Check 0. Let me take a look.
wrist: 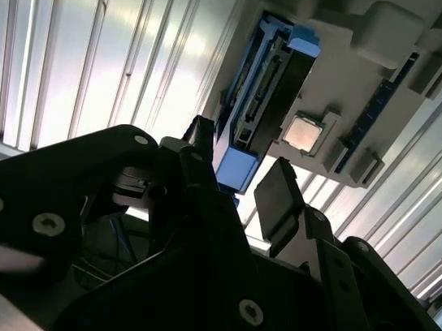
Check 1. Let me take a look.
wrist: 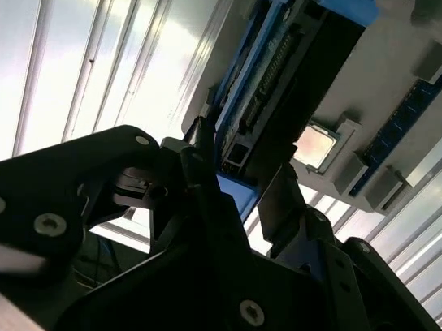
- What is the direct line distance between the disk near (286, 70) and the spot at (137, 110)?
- ~7.8in
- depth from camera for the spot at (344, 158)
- ~11.3in
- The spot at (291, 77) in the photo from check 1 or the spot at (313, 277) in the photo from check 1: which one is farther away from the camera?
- The spot at (291, 77) in the photo from check 1
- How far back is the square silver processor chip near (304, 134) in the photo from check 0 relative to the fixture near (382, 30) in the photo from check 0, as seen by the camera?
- ~6.6in
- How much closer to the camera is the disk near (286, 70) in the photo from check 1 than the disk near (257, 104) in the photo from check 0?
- 3.1in
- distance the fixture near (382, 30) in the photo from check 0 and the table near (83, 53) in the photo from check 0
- ~11.0in
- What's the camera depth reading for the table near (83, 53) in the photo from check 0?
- ~13.1in
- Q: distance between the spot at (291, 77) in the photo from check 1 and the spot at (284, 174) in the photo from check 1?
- ~1.8in
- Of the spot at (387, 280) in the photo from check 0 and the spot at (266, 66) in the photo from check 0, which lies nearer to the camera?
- The spot at (387, 280) in the photo from check 0
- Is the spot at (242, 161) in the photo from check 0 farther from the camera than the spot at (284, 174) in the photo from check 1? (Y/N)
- Y
